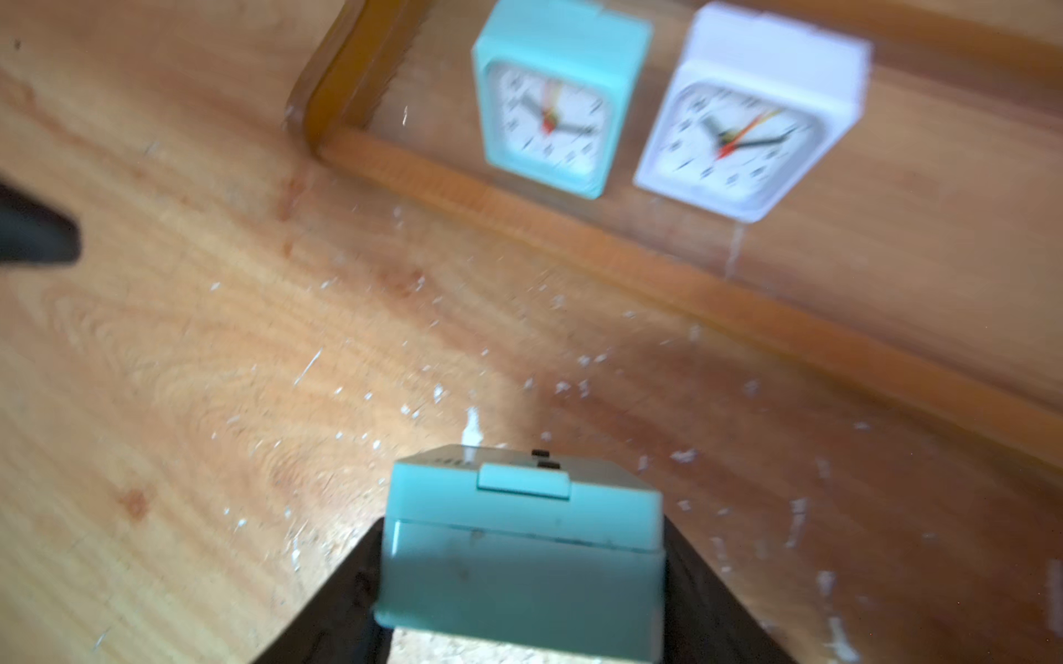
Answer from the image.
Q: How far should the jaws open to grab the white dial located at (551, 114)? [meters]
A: 0.047 meters
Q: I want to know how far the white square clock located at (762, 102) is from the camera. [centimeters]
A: 13.1 centimeters
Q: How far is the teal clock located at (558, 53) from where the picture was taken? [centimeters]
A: 13.3 centimeters
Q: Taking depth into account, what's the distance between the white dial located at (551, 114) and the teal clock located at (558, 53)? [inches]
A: 0.8 inches
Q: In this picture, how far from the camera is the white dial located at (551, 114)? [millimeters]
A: 151 millimeters
